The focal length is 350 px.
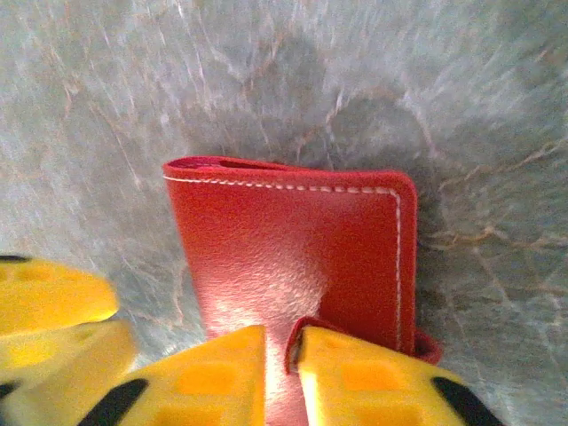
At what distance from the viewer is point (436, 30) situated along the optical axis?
0.066 m

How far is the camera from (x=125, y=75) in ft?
0.415

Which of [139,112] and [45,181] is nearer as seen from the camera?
[139,112]

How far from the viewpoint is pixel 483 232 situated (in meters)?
0.075

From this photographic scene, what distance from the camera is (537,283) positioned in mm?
73

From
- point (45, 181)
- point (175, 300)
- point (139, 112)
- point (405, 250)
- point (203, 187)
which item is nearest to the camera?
point (405, 250)

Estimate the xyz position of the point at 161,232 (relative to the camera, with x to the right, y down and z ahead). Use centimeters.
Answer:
(-5.6, 1.0, 15.5)

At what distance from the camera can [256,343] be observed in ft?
0.259

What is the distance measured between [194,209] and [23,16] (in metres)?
0.135

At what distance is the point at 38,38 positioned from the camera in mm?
152

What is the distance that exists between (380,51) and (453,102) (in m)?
0.019

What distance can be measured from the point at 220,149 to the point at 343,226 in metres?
0.054

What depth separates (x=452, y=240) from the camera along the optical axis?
80mm

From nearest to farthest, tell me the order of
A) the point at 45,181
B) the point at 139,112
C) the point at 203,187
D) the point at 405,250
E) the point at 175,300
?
the point at 405,250
the point at 203,187
the point at 139,112
the point at 175,300
the point at 45,181

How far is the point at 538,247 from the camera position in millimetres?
70

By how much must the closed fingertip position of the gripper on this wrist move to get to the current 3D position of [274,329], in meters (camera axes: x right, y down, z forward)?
(-0.004, 0.000, 0.008)

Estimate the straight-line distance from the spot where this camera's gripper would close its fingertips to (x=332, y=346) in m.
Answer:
0.019

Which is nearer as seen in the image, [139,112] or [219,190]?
[219,190]

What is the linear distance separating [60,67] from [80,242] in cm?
11.3

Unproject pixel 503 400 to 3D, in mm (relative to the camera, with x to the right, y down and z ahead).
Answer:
(55, 49, 88)

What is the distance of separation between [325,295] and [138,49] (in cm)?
10.2

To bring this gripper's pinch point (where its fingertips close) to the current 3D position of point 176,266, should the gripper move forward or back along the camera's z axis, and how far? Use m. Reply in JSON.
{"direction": "forward", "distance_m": 0.066}

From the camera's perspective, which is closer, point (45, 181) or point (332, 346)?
point (332, 346)

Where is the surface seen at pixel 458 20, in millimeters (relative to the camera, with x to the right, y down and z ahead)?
(31, -35, 63)

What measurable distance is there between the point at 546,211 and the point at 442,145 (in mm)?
23

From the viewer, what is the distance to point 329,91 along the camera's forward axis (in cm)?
8.3

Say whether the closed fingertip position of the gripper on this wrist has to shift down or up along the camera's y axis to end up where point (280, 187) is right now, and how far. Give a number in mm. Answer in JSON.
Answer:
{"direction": "up", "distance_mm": 40}
